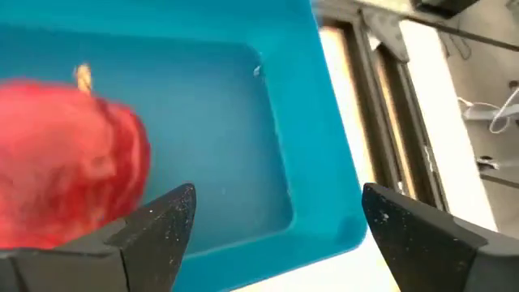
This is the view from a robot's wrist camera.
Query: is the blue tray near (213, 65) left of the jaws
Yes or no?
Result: yes
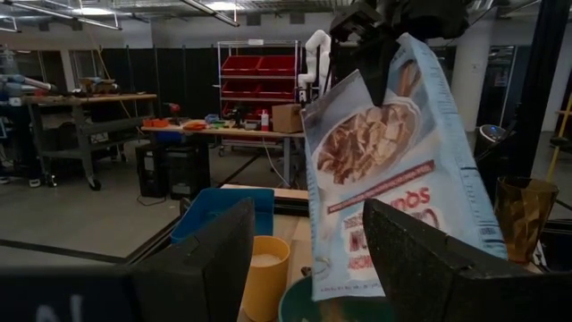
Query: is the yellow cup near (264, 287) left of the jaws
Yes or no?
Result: yes
